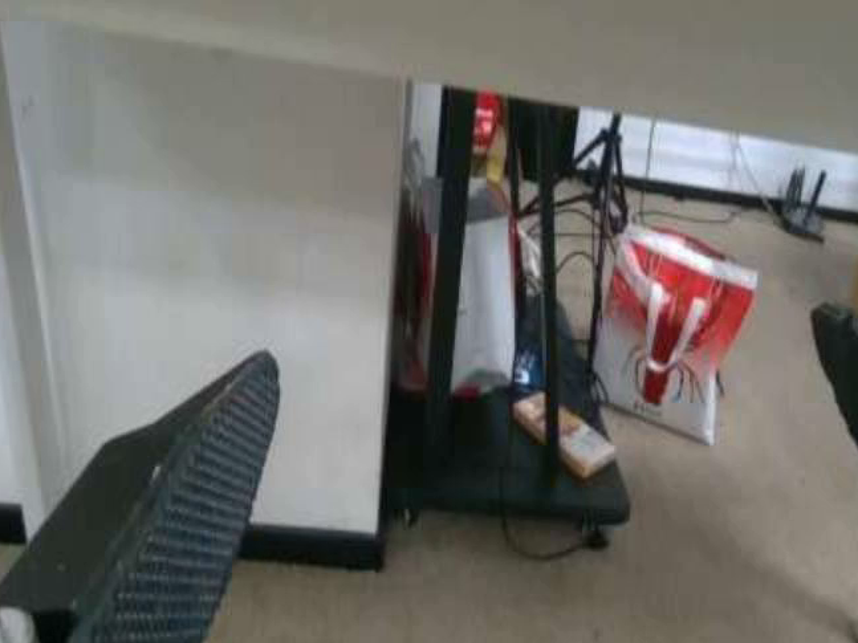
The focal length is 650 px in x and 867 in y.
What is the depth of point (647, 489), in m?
1.266
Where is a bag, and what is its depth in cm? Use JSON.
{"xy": [679, 301], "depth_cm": 136.3}
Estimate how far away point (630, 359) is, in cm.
142.3
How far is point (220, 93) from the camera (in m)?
0.776
